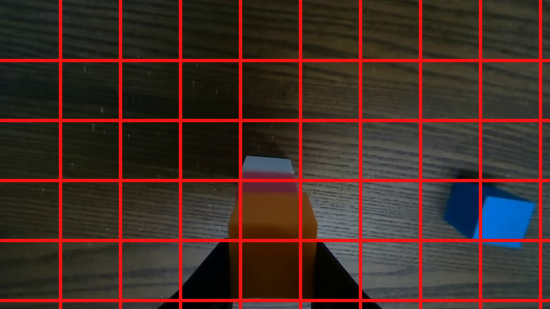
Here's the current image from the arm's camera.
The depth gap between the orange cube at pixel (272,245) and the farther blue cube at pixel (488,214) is six centimetres.
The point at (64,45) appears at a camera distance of fifteen centimetres.
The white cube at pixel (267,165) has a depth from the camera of fifteen centimetres.
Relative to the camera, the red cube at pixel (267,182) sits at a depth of twelve centimetres.
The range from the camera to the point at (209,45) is fifteen centimetres.
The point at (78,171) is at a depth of sixteen centimetres.
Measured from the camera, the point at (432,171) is sixteen centimetres away.
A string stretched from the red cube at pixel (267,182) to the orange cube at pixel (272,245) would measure four centimetres.
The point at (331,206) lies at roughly seventeen centimetres from the camera.
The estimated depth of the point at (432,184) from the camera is seventeen centimetres.
